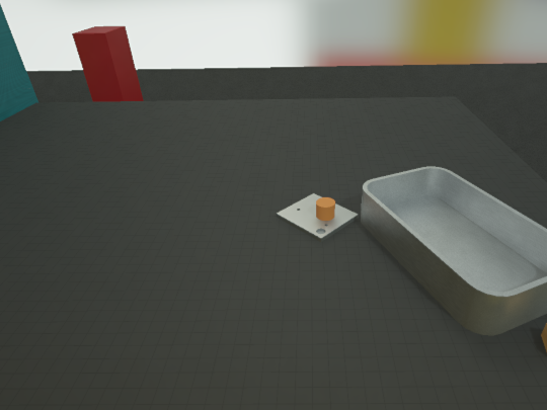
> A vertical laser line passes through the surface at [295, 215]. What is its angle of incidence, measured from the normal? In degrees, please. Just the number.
1
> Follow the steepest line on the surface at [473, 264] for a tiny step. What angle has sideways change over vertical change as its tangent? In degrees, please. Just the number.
90
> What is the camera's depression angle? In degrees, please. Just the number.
32
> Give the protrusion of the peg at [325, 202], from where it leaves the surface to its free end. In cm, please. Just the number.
2.7
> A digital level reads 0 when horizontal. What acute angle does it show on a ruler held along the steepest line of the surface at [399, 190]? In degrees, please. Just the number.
90
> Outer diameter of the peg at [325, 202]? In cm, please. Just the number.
3.3
